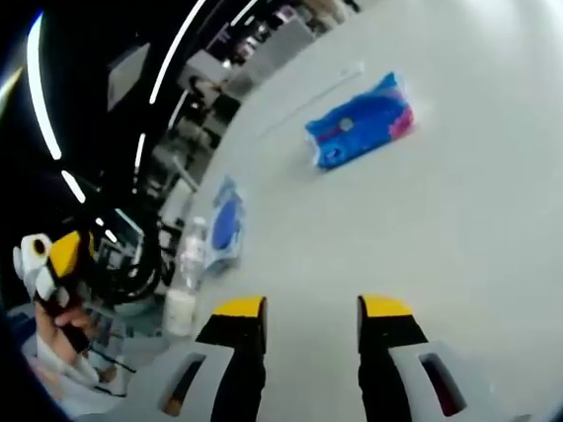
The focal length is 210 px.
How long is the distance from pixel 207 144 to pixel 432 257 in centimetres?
466.1

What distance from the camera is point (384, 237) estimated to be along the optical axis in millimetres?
152

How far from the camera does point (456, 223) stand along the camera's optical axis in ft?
0.352

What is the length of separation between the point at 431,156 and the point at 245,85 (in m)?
2.702

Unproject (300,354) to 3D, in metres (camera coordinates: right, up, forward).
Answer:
(0.013, -0.132, 0.160)

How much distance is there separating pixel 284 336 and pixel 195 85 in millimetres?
4093

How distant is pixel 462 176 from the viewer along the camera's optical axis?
11.3cm

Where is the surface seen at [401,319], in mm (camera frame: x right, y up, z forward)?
(49, -47, 69)

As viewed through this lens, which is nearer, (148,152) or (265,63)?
(265,63)

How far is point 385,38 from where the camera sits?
27.9 cm

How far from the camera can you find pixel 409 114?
0.158m

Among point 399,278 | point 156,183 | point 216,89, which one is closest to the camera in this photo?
point 399,278

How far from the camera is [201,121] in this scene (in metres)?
3.872

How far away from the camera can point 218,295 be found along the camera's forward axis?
323mm

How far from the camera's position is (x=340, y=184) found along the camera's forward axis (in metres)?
0.216

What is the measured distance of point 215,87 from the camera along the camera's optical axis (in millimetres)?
3065

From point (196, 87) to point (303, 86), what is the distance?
365.1cm

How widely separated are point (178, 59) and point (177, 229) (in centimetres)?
413.8

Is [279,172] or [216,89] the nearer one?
[279,172]

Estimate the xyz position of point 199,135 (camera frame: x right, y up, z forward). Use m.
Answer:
(-1.865, 1.624, 4.184)

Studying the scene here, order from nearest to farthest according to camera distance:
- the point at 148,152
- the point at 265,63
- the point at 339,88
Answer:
the point at 339,88 → the point at 265,63 → the point at 148,152

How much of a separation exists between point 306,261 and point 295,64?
75.5cm

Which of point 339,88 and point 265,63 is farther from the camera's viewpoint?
point 265,63
